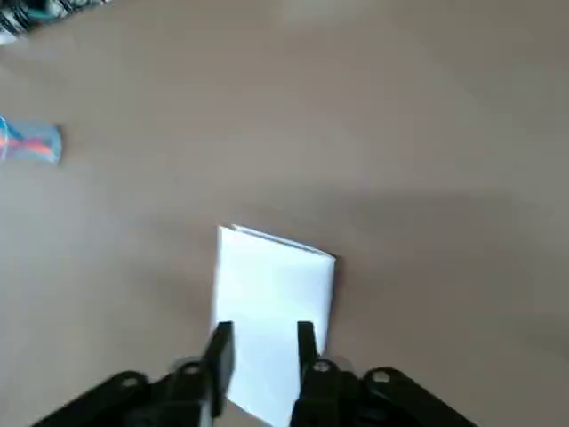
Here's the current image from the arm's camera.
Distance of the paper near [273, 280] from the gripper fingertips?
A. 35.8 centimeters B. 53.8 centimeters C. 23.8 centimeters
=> C. 23.8 centimeters
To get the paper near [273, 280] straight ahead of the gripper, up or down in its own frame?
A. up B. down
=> B. down
